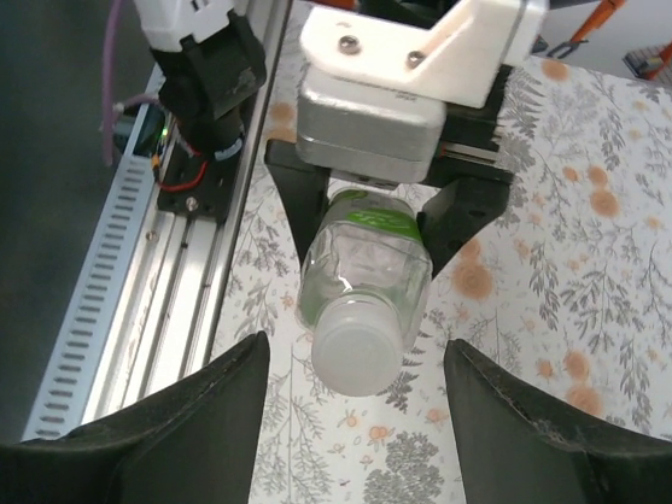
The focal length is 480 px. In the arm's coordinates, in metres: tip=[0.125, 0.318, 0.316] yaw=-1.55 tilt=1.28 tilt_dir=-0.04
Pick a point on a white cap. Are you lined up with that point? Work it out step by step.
White cap: at (358, 346)
Where the gripper would land if lowered vertically: (346, 362)
Error right in the picture ≈ 0.003 m
Error up in the picture ≈ 0.005 m
Picture right, in the arm's axes = (cos(yaw), sin(yaw)) = (cos(-1.55), sin(-1.55)) = (0.021, -1.000)
Picture up, in the arm's axes = (-sin(yaw), cos(yaw)) = (1.000, 0.021)
Move = error right × picture right + error up × picture up = 0.003 × (0.021, -1.000) + 0.005 × (1.000, 0.021) = (0.005, -0.003) m
New position = tip + move = (0.125, 0.318) + (0.005, -0.003) = (0.130, 0.315) m
Length of the move = √(0.005² + (-0.003)²) = 0.006 m
Lined up (within 0.02 m)? 0.006 < 0.02, so yes
